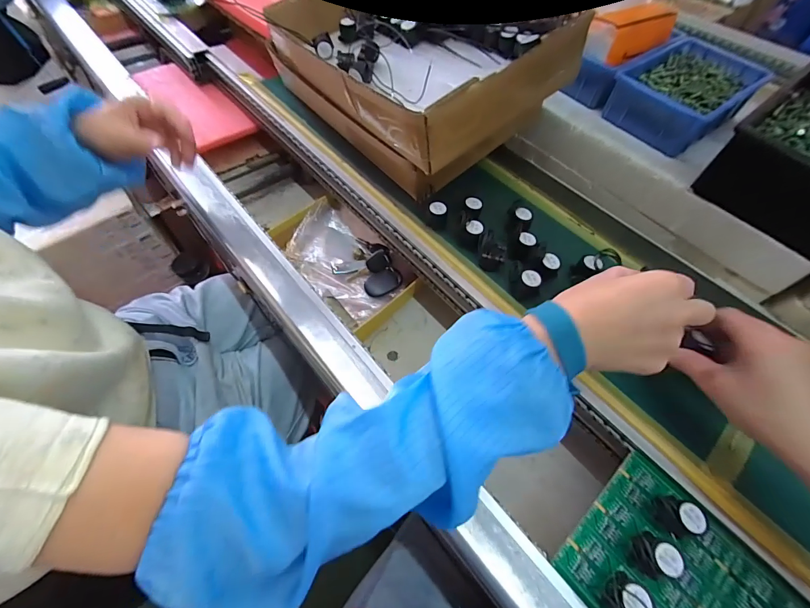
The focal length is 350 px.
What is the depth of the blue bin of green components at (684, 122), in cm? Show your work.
Edges: (602, 117), (771, 74)
Actual size ≈ 24.6 cm
Size in the image = √((771 - 602)² + (117 - 74)²) = 174 px
Depth = focal length · actual size / size in the image = 350 · 24.6 / 174 = 49.5 cm
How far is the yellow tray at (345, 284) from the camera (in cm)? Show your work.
Edges: (297, 212), (392, 315)
Actual size ≈ 21.2 cm
Size in the image = √((392 - 297)² + (315 - 212)²) = 140 px
Depth = focal length · actual size / size in the image = 350 · 21.2 / 140 = 53.0 cm
